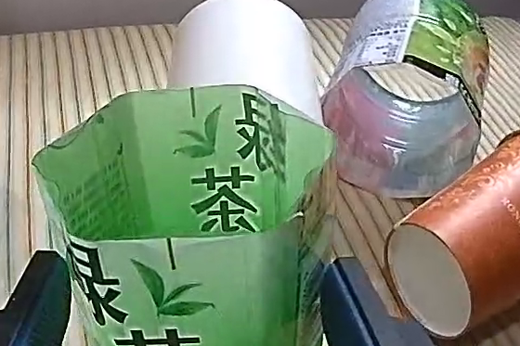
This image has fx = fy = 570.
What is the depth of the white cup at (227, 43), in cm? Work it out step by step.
True span: about 6.6 cm
Opposite edges: (176, 31), (313, 64)
Span in pixels = sqrt((313 - 176)^2 + (64 - 31)^2) = 141 px
Distance = focal length * true span / span in pixels = 570 * 6.6 / 141 = 26.7 cm
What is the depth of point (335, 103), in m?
0.26
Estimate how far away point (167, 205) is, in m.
0.14
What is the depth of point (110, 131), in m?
0.12
